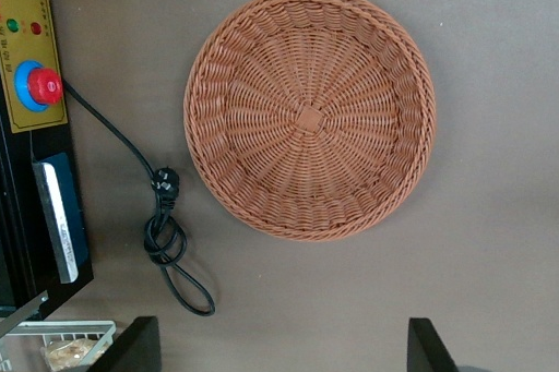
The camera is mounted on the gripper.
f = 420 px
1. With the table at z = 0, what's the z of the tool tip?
402mm
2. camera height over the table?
544mm
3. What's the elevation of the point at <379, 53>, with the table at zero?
22mm
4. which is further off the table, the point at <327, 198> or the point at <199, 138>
the point at <199, 138>
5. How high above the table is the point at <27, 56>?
66mm
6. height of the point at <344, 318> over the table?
0mm
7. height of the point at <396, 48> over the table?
50mm
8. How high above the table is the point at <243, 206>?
47mm
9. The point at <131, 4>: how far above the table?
0mm
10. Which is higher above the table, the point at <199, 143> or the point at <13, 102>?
the point at <13, 102>
